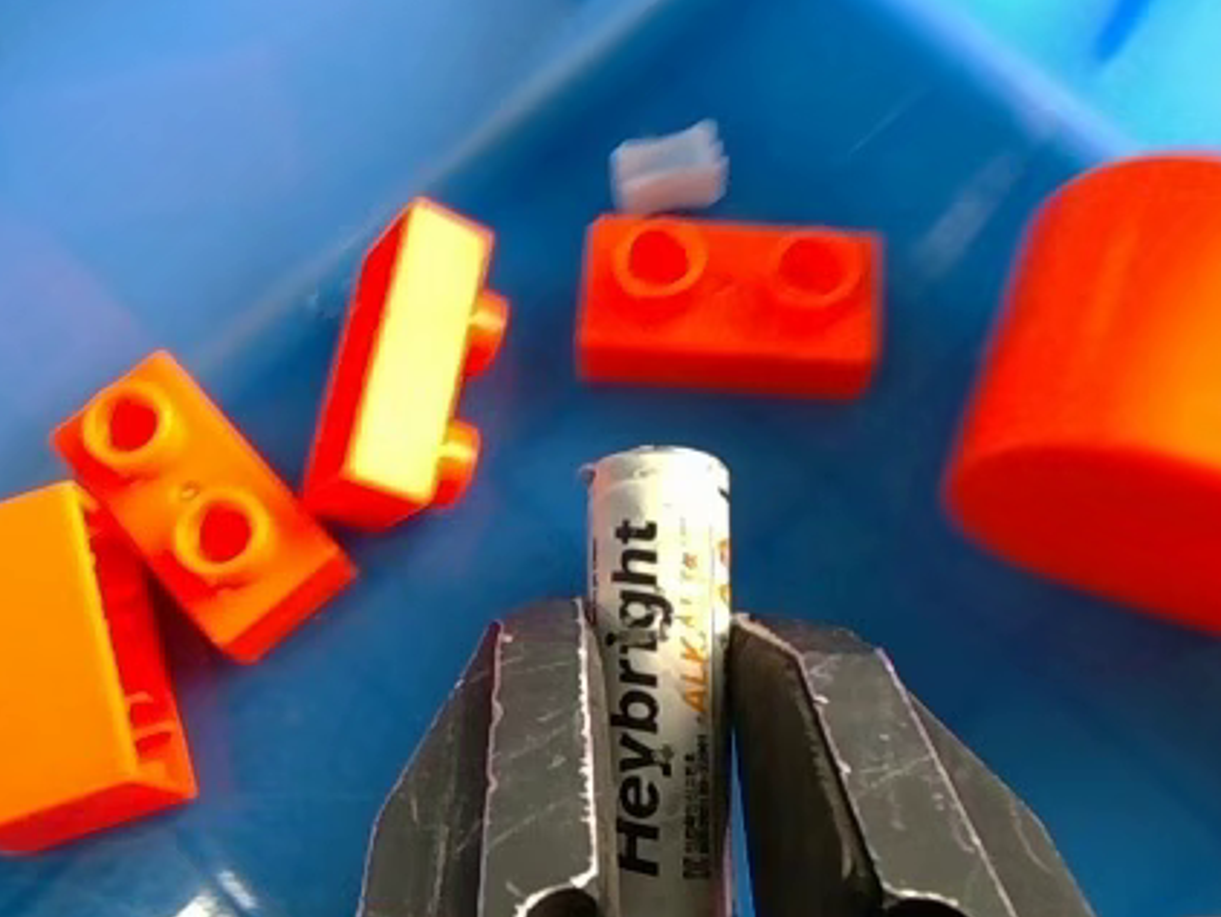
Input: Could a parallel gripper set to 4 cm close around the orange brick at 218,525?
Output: yes
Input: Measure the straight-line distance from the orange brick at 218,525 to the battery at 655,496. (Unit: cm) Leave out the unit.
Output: 5.1
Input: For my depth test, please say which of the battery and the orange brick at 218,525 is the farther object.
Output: orange brick
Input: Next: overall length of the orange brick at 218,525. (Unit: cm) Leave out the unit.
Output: 3.3
